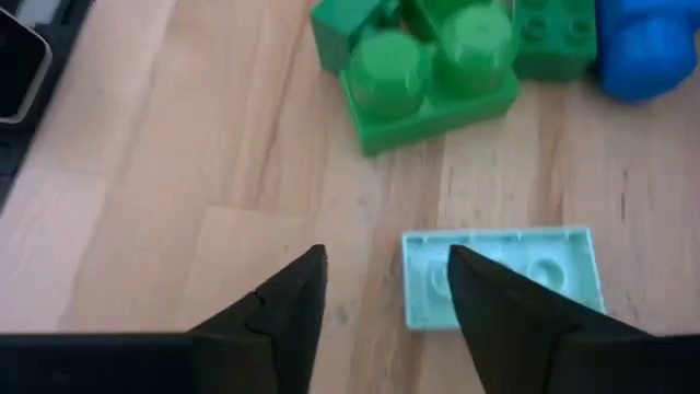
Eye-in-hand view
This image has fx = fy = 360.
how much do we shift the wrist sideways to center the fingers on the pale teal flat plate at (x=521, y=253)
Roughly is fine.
Right by 5 cm.
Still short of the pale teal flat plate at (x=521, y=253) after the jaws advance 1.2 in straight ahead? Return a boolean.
False
